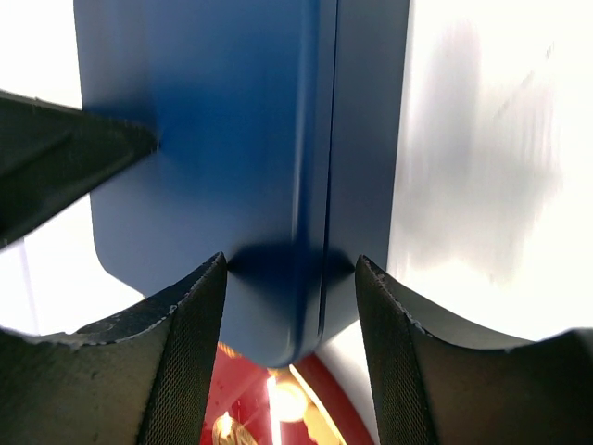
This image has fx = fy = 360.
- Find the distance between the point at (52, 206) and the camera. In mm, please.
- 148 mm
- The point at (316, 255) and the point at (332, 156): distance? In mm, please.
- 35 mm
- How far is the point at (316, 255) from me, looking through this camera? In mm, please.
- 129 mm
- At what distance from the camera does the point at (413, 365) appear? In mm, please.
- 80 mm
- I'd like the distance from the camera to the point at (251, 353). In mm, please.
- 149 mm
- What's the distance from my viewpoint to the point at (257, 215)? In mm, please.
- 135 mm
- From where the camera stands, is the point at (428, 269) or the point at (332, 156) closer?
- the point at (332, 156)
